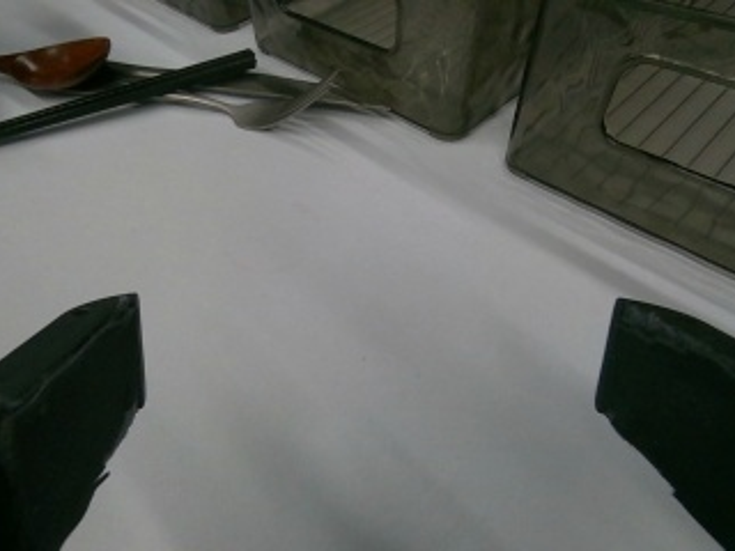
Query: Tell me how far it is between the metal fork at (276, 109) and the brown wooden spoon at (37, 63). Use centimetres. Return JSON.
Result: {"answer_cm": 14}
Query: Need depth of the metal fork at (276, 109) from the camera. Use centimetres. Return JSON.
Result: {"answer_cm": 25}
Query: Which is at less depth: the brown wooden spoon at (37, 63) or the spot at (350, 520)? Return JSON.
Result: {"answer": "spot at (350, 520)"}
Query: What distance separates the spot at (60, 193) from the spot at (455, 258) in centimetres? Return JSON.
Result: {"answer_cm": 18}
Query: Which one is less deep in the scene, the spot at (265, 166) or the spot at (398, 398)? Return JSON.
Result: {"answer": "spot at (398, 398)"}
